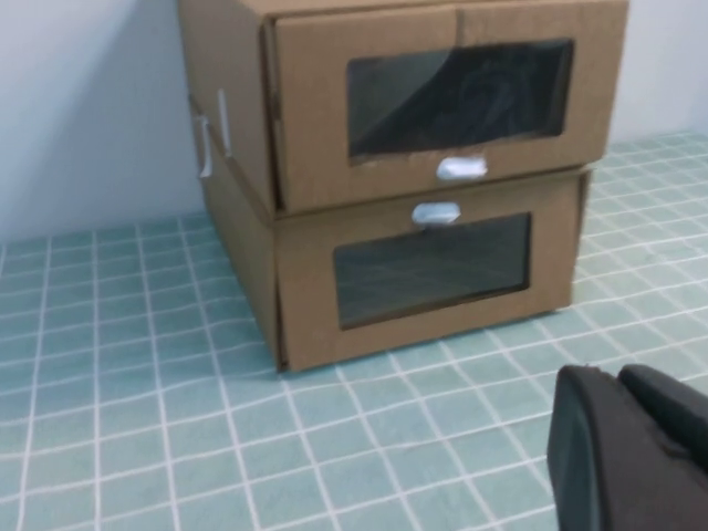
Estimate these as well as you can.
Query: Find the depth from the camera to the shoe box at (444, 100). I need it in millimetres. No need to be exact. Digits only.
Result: 469
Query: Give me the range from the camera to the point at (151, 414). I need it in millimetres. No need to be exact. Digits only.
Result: 510
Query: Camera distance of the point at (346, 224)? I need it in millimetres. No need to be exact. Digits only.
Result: 497
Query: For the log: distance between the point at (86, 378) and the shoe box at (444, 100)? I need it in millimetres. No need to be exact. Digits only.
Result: 355
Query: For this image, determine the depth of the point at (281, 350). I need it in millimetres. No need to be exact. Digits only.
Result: 541
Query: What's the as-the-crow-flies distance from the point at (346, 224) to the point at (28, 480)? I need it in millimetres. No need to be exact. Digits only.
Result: 281
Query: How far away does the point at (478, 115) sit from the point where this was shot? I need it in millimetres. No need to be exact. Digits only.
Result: 484
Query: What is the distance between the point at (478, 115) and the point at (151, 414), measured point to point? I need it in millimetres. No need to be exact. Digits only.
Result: 329
